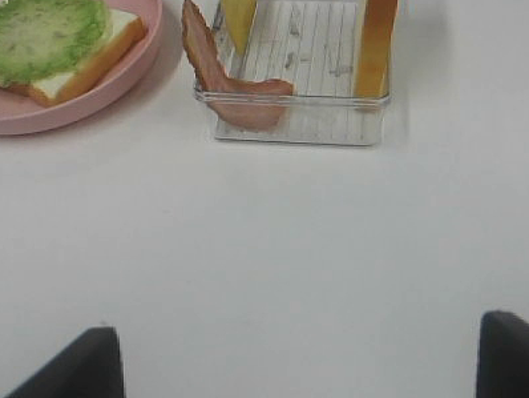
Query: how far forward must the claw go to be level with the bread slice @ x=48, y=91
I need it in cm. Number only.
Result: 38.3
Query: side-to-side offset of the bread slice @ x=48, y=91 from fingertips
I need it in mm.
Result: left: 168
